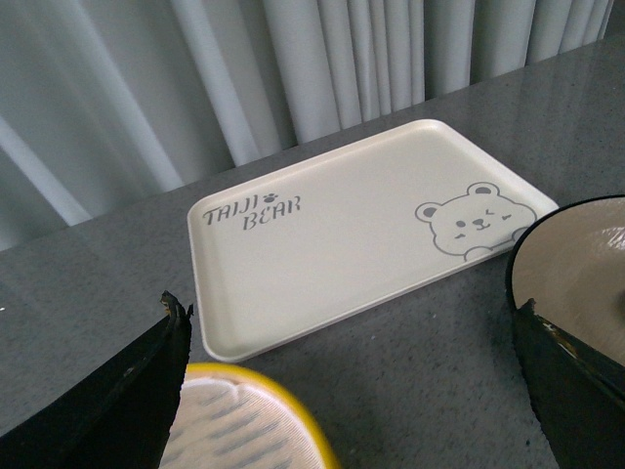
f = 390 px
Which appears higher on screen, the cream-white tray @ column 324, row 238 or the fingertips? The cream-white tray @ column 324, row 238.
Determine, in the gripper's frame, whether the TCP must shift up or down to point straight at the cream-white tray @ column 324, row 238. Down.
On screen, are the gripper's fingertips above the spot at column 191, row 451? Yes.
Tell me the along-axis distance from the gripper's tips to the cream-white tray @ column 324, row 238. About 32.1 cm.
